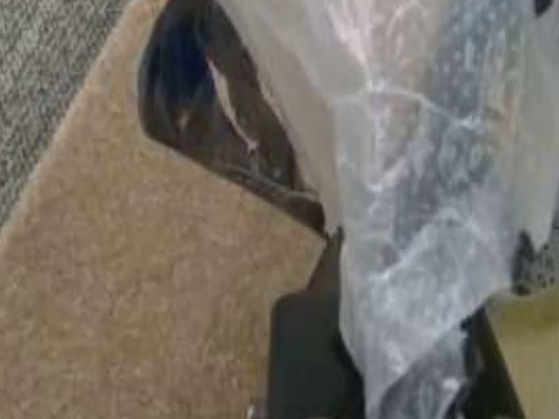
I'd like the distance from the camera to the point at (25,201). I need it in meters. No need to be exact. 0.37 meters.
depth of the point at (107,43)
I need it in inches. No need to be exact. 16 inches.
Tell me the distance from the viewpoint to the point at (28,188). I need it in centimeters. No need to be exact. 37 centimeters.
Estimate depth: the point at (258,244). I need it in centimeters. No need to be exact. 38 centimeters.
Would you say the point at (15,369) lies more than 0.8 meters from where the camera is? Nope.
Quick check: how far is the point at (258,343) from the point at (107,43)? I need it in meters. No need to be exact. 0.17 meters.
